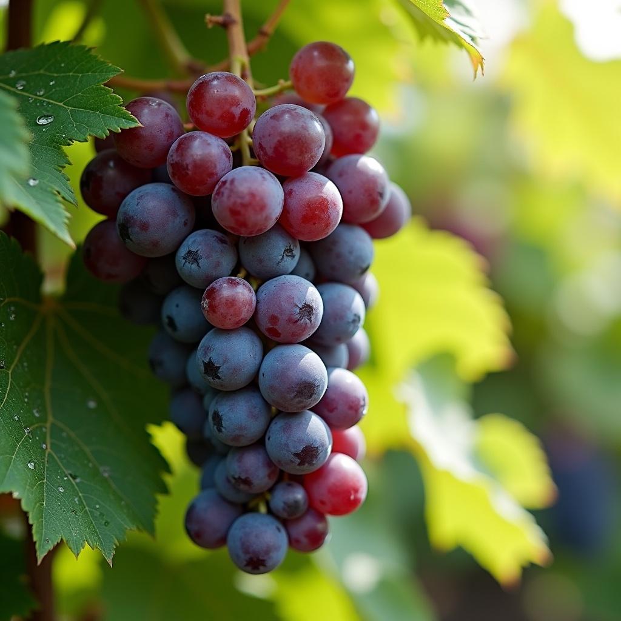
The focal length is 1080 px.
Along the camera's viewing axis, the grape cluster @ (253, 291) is 257 millimeters out.
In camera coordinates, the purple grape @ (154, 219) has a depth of 256 millimeters.
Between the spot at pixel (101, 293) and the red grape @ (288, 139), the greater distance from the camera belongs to the spot at pixel (101, 293).
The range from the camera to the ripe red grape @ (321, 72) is 277 millimeters.
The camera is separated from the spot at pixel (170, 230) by 258 millimeters.
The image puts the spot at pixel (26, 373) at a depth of 274 millimeters.
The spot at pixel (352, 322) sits 271 millimeters from the camera.
